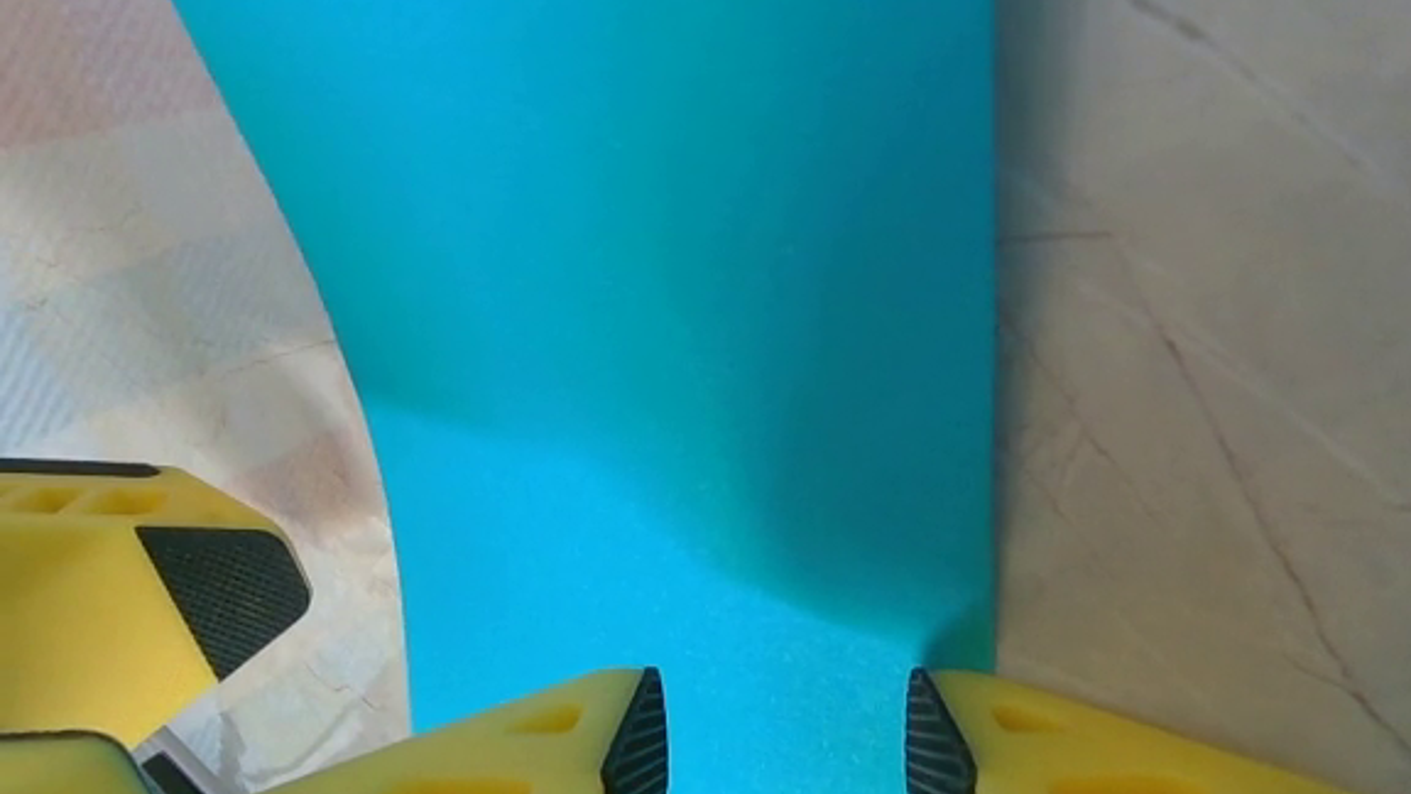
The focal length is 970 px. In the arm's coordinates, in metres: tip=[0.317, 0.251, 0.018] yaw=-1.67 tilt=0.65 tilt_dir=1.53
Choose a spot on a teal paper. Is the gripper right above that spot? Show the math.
Teal paper: at (596, 55)
Going straight down, the gripper lands at: (834, 666)
Gap right in the image ≈ -0.026 m
Gap up in the image ≈ 0.058 m
Image right, in the arm's axes = (cos(yaw), sin(yaw)) = (cos(-1.67), sin(-1.67)) = (-0.099, -0.995)
Image up, in the arm's axes = (-sin(yaw), cos(yaw)) = (0.995, -0.099)
Move = gap right × image right + gap up × image up = -0.026 × (-0.099, -0.995) + 0.058 × (0.995, -0.099) = (0.060, 0.020) m
New position = tip + move = (0.317, 0.251) + (0.060, 0.020) = (0.377, 0.271) m
Length of the move = √(0.060² + 0.020²) = 0.063 m
Lined up (within 0.02 m)? 0.063 ≥ 0.02, so no
